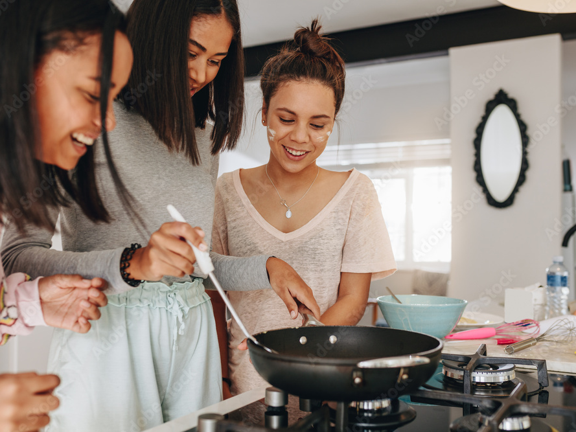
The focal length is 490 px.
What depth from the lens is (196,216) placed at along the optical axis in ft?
3.41

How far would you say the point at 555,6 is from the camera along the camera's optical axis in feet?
4.59

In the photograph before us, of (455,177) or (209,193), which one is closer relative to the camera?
(209,193)

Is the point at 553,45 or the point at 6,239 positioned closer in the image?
the point at 6,239

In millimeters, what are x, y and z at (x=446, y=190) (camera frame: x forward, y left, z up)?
(5633, -1840, 301)

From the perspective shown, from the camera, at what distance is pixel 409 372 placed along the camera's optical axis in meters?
0.61

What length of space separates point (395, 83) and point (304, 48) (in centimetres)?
428

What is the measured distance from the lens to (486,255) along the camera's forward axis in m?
3.75

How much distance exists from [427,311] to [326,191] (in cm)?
48

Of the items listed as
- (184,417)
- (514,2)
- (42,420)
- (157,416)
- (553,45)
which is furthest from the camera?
(553,45)

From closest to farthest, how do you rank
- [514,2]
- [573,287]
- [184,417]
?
[184,417] → [514,2] → [573,287]

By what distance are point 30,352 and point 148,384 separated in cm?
248

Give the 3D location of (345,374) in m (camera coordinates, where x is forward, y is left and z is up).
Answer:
(0.59, -0.07, -0.19)

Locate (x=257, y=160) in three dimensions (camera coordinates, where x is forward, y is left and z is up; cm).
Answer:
(665, 41, 76)

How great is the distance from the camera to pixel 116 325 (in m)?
0.91

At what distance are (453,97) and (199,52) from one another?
3.28m

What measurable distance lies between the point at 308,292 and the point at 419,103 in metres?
4.88

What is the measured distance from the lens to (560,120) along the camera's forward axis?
355 cm

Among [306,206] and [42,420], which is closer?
[42,420]

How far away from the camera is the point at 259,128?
5415mm

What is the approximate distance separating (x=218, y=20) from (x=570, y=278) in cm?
439

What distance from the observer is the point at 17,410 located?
53cm

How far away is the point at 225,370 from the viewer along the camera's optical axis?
1.39 meters
